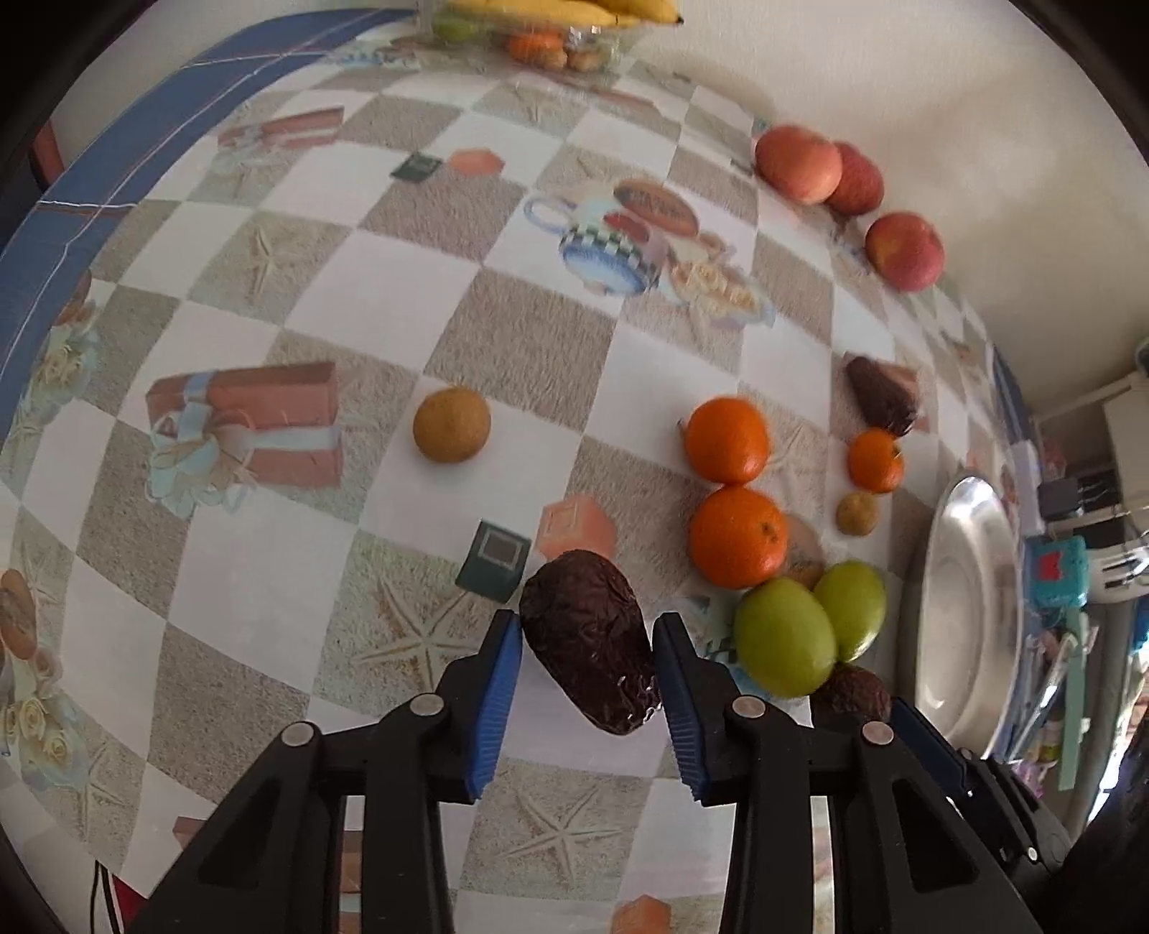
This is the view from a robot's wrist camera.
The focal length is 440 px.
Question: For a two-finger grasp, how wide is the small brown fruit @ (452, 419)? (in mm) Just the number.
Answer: 25

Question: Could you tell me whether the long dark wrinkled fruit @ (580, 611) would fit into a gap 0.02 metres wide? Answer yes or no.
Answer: No

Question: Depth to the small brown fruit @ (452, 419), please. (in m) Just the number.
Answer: 0.131

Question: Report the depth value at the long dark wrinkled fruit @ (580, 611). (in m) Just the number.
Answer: 0.113

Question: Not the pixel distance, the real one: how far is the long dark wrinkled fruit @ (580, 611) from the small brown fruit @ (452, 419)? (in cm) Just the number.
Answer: 6.9

